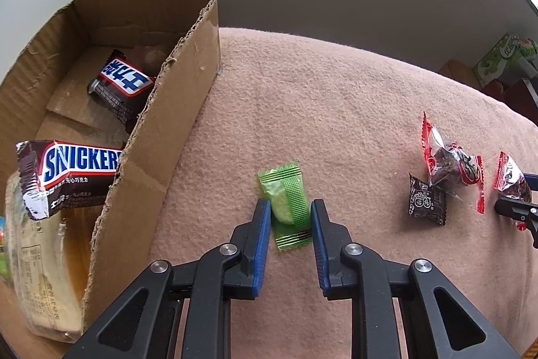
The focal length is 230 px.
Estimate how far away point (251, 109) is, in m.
0.147
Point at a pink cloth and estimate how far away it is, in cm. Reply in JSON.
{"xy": [341, 110], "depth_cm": 15.9}
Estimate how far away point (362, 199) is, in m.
0.136
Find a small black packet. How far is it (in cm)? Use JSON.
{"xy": [426, 201], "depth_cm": 13.1}
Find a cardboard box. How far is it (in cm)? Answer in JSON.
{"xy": [143, 175], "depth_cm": 7.9}
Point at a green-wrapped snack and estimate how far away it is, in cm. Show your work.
Location: (281, 184)
Opposite edges: (277, 167), (299, 246)
Size in pixels = sqrt((299 - 277)**2 + (246 - 167)**2) = 82 px
Real size ~ 4.7 cm
Distance from the camera = focal length * real size / size in pixels = 230 * 4.7 / 82 = 13.2 cm
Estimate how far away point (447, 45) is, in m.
0.603
